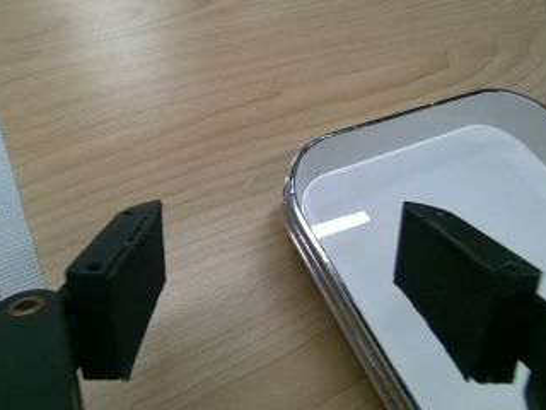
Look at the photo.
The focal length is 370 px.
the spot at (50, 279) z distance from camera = 0.130 metres.
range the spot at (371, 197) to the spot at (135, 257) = 0.120 metres.
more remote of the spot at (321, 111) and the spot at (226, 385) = The spot at (321, 111).
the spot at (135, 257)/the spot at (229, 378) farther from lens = The spot at (229, 378).
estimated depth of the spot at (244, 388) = 0.126 metres.
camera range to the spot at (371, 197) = 0.172 metres.
